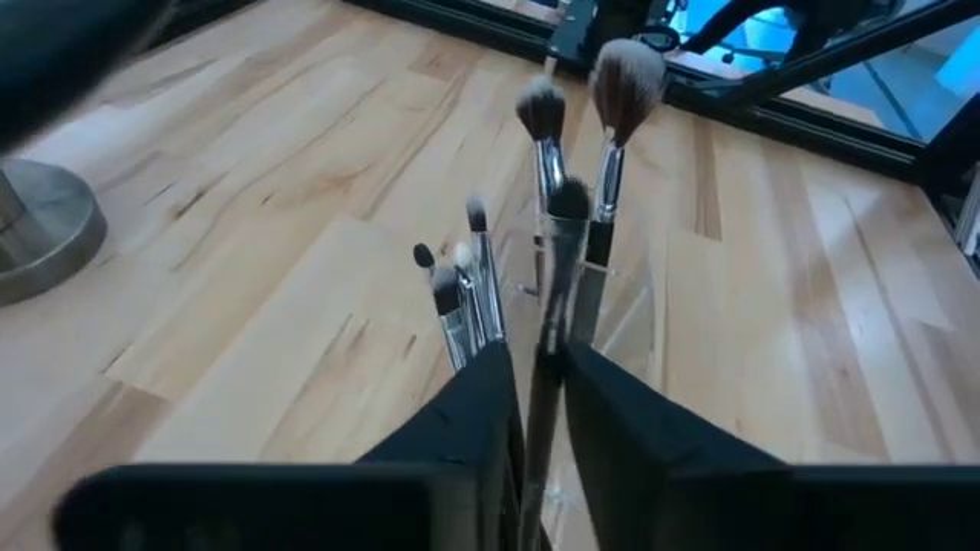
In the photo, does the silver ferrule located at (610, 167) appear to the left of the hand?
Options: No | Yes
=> No
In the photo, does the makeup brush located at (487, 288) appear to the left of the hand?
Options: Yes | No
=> Yes
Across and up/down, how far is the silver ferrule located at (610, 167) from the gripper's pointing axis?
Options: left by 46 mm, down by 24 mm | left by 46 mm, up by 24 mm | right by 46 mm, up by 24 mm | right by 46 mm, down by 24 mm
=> right by 46 mm, up by 24 mm
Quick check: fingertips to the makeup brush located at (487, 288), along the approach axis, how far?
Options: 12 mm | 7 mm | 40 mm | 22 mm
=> 40 mm
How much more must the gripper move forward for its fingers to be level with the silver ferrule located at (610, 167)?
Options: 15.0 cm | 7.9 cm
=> 15.0 cm
